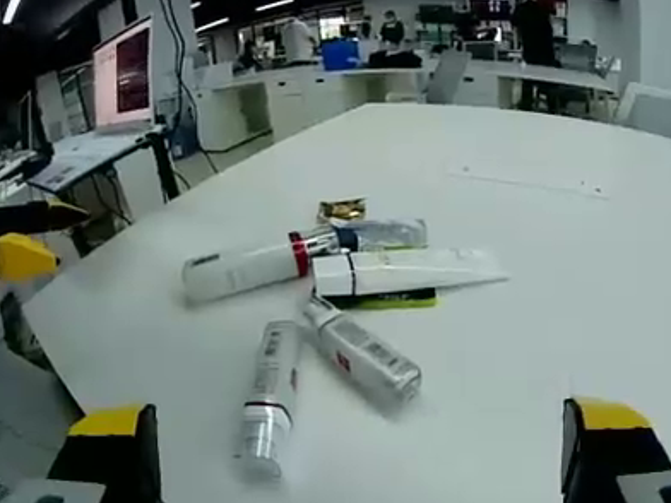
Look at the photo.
Of the surface at (173,466) and the surface at (480,236), nearest the camera position is the surface at (173,466).
Of the surface at (375,264) and the surface at (545,165), the camera is farther from the surface at (545,165).
The camera is separated from the surface at (223,183) by 26.8 inches.
